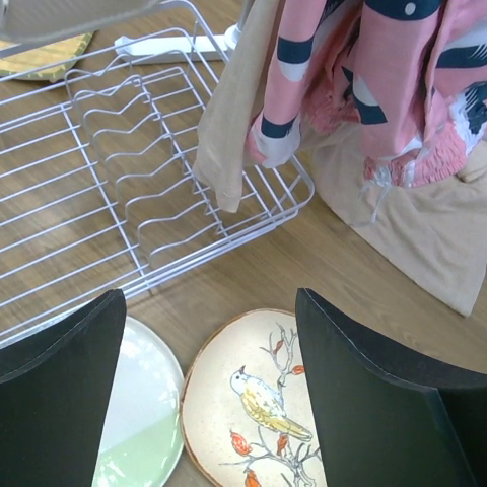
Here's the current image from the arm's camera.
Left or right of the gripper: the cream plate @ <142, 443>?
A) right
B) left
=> B
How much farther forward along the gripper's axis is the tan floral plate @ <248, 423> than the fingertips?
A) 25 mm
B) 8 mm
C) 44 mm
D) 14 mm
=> C
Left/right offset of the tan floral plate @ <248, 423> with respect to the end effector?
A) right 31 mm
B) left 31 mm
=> A
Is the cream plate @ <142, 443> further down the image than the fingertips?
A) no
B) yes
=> B
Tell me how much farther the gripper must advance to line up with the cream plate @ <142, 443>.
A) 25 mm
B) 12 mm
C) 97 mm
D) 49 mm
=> A
